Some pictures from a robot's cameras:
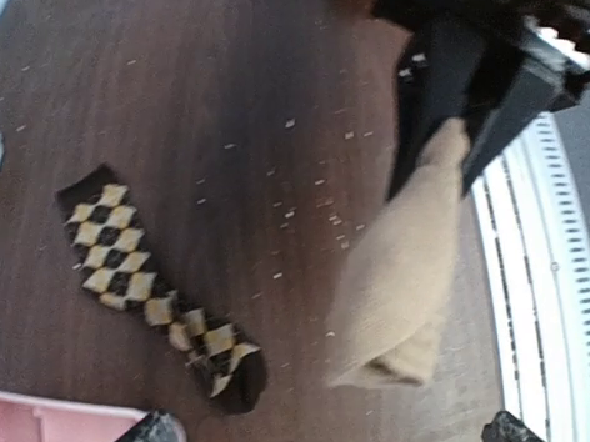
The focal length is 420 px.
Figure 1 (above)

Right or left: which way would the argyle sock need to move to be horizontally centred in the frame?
right
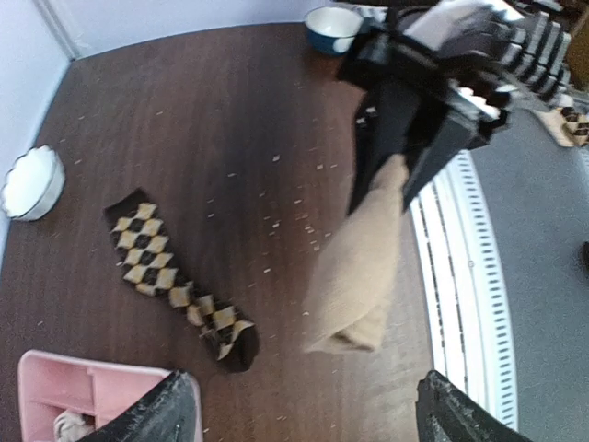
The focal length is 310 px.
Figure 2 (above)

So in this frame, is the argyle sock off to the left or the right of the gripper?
left
